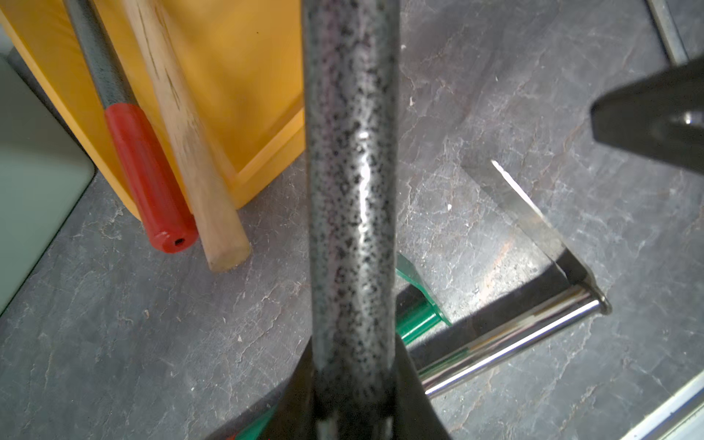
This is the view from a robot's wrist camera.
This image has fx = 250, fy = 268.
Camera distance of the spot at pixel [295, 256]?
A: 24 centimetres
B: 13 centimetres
A
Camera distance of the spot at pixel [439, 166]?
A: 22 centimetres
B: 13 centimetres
A
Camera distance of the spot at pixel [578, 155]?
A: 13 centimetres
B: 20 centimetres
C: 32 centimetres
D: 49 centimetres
B
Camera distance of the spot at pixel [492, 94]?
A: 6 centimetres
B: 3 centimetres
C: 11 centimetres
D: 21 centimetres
D
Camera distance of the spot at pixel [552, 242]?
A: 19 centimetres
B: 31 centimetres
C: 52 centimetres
A
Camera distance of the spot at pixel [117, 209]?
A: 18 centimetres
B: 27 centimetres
B
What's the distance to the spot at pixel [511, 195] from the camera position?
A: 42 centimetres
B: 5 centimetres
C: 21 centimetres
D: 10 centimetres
C
